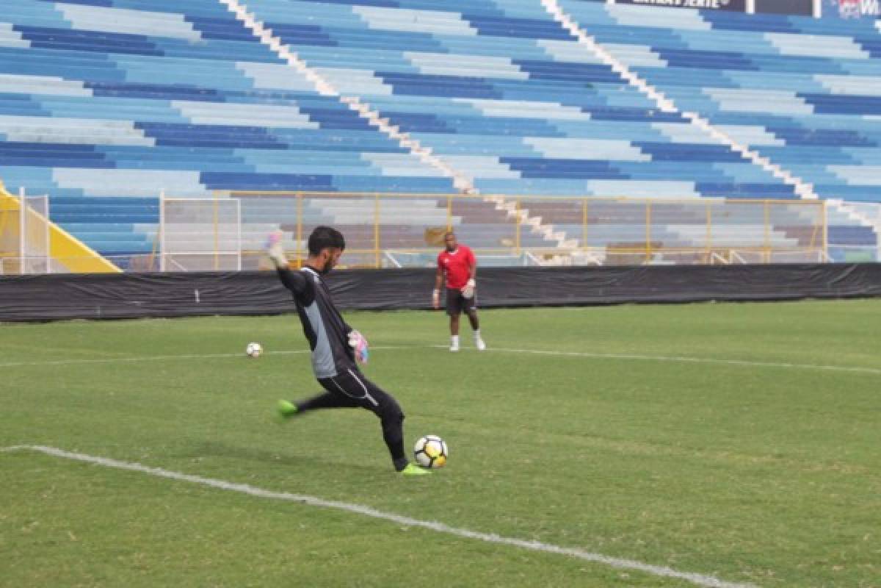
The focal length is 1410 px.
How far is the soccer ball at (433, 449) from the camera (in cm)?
993.0
